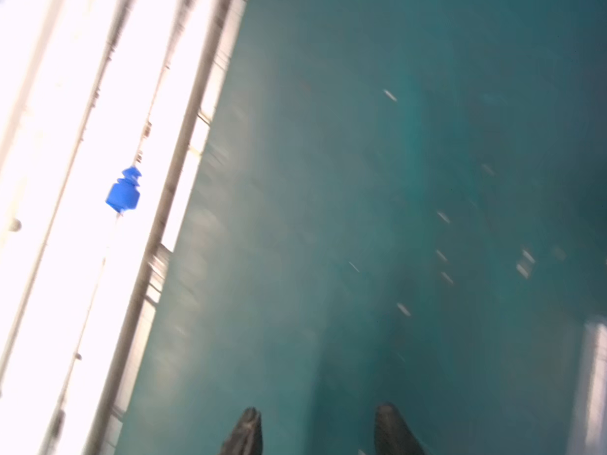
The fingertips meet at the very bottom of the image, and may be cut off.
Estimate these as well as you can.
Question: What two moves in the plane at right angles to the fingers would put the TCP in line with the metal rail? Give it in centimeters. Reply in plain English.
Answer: 13.3 centimetres left and 0.3 centimetres up.

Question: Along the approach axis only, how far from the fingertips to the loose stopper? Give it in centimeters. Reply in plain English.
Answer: Approx. 10.0 centimetres.

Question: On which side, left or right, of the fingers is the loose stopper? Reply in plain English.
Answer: It's left for the loose stopper.

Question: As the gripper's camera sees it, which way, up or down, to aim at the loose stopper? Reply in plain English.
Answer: I'd say up.

